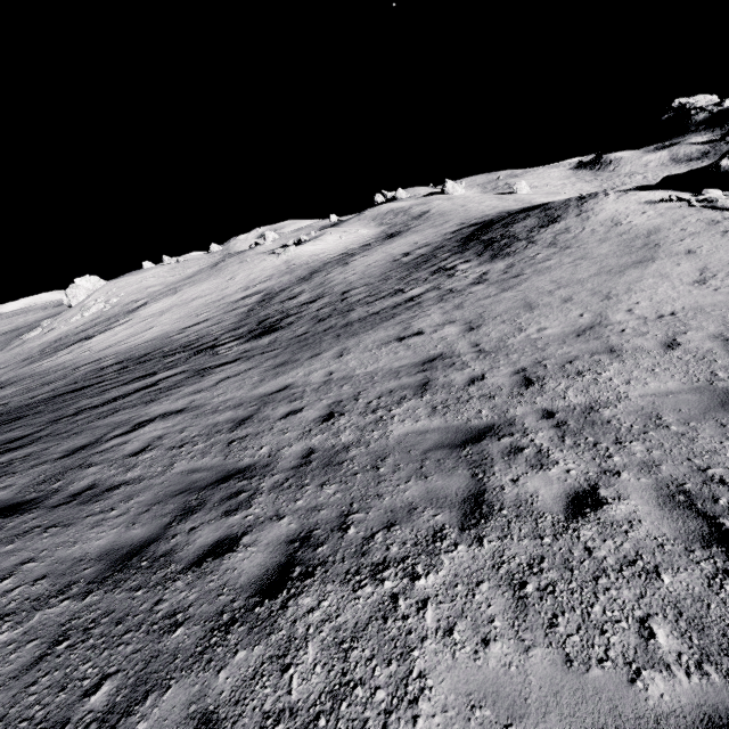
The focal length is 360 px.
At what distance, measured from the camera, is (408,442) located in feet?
19.8

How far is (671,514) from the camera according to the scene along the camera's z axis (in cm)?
366

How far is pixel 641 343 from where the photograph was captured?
8000 mm

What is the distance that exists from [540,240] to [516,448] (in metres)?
17.4

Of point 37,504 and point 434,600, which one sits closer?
point 434,600

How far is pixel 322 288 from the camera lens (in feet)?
84.7

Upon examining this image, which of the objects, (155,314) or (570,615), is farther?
(155,314)

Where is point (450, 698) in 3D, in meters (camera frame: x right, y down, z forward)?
(0.56, 2.18, 2.38)

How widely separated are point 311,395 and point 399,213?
55.2 metres

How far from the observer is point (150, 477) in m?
6.59

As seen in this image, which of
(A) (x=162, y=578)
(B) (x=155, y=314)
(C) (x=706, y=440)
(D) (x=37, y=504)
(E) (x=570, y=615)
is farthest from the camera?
(B) (x=155, y=314)

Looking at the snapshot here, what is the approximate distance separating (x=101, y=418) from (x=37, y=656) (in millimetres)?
9120

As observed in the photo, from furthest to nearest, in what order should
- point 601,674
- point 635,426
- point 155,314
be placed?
point 155,314 → point 635,426 → point 601,674

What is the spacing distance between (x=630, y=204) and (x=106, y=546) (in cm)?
2641

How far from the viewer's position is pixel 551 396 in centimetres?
662

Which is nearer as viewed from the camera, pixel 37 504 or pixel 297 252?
pixel 37 504

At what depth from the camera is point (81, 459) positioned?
7.98 m

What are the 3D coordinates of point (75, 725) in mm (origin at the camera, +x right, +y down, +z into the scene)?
(-2019, 2521, 2549)

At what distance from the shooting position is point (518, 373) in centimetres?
784

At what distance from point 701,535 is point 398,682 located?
3059 mm

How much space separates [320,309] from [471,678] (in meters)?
18.7

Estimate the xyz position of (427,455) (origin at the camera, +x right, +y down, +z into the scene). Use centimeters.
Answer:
(95, 136, 548)

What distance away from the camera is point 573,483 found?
4.31m
